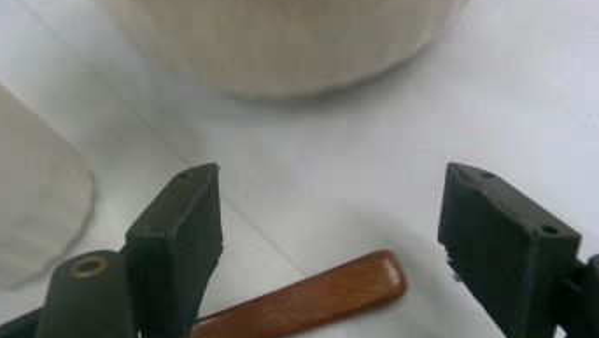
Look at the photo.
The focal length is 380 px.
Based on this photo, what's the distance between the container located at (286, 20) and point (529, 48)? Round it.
11 centimetres
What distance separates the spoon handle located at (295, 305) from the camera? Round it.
12 centimetres
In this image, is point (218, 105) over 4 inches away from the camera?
yes
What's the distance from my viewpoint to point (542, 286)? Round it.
7 centimetres
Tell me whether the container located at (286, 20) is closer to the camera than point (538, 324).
no
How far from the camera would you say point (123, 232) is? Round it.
15 centimetres
